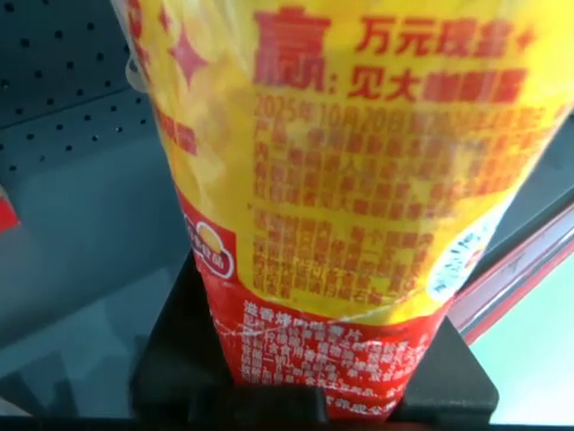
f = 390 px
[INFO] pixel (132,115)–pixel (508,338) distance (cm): 136.5
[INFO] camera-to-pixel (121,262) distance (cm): 28.8
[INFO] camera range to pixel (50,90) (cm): 28.8
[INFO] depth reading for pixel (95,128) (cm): 33.0
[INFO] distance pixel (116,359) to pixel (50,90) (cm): 20.4
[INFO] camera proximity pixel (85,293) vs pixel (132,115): pixel (85,293)
